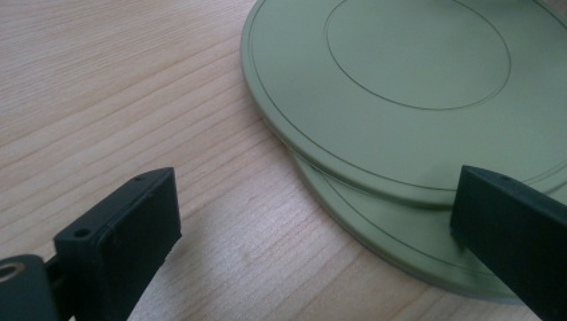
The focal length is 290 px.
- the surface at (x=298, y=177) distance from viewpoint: 0.120 meters
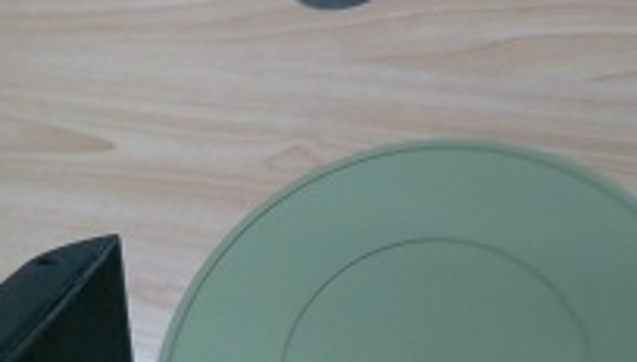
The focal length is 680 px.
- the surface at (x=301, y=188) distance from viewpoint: 0.223 meters
